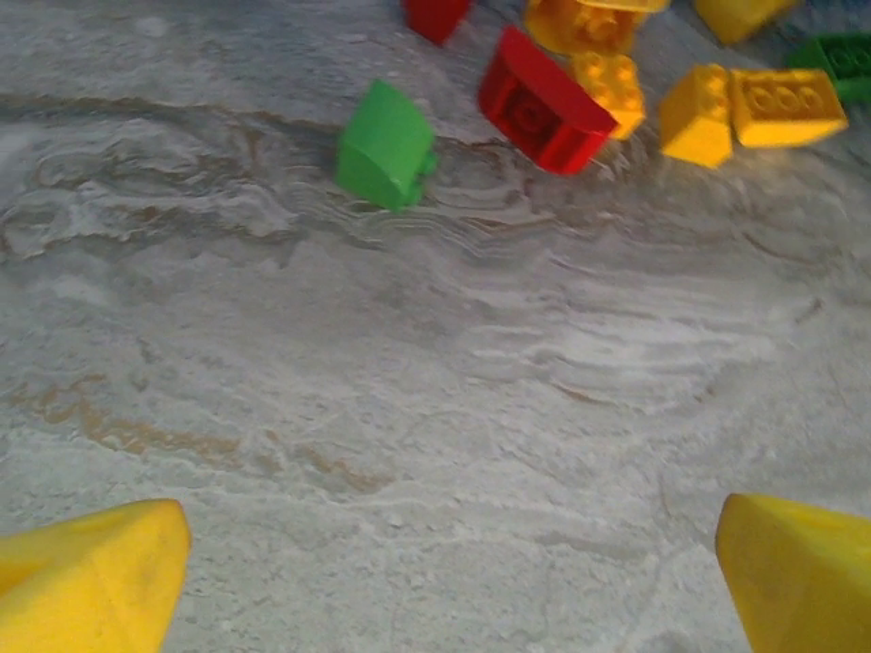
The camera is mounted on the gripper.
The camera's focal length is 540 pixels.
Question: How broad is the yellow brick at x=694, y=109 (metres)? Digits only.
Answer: 0.032

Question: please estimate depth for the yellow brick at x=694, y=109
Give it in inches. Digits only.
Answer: 9.6

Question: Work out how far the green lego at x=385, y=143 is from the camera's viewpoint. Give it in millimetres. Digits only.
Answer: 195

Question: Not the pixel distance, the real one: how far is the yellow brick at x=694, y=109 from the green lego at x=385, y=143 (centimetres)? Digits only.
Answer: 15.0

